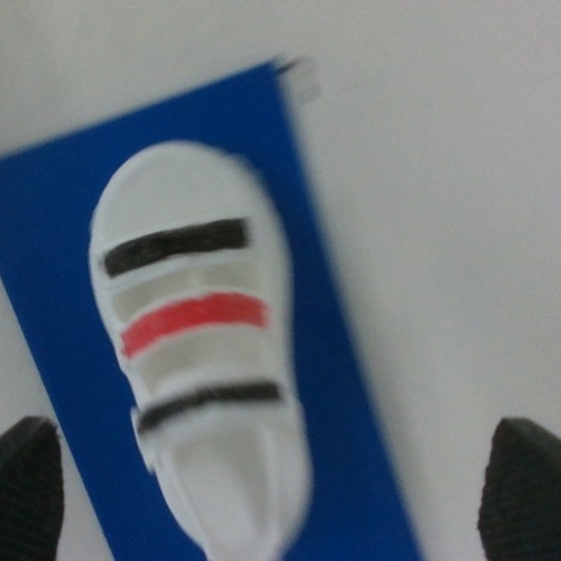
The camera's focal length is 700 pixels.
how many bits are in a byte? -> eight
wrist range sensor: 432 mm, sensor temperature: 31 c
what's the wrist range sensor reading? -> 432 mm
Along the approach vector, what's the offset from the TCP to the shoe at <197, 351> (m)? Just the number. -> 0.073
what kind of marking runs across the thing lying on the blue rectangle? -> two black stripes and a red one
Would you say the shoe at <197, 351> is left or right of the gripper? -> left
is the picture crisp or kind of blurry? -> kind of blurry
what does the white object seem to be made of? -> plastic or rubber
